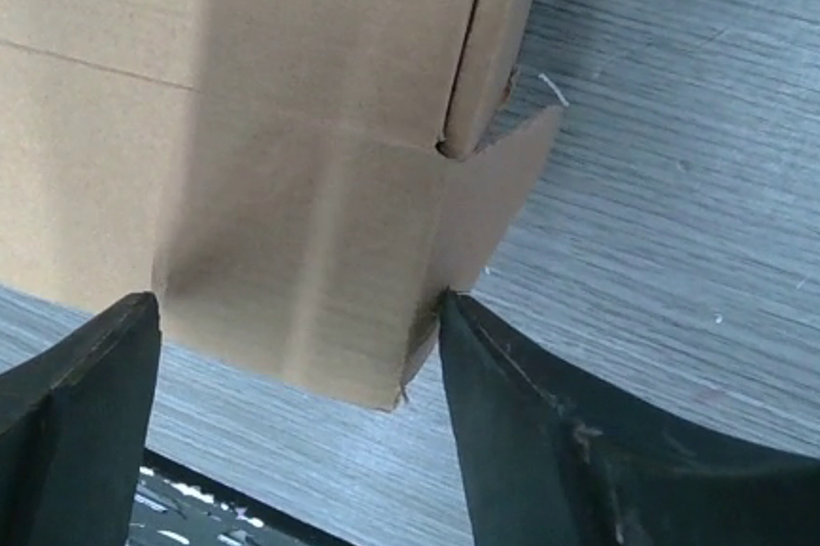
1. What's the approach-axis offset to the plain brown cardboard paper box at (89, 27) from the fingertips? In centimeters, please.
2.7 cm.
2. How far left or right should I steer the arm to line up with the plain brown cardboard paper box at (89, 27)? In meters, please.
0.036 m left or so.
